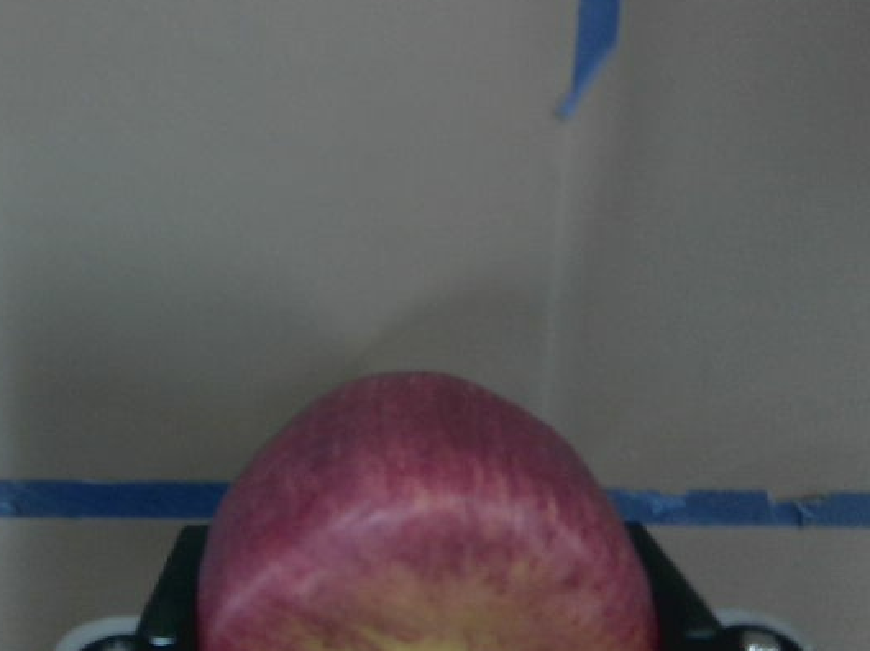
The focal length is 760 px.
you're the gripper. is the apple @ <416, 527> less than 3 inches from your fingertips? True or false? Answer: True.
